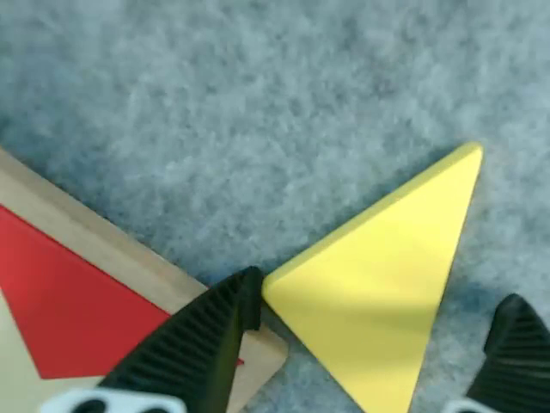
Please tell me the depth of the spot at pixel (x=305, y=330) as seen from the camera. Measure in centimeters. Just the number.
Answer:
11.1
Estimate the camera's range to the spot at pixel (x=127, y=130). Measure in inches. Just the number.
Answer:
4.2
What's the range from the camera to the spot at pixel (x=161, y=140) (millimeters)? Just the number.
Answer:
105
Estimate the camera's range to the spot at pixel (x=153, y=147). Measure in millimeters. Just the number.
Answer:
106
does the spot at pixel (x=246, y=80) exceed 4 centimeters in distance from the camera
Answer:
yes
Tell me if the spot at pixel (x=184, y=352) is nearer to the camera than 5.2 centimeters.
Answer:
no
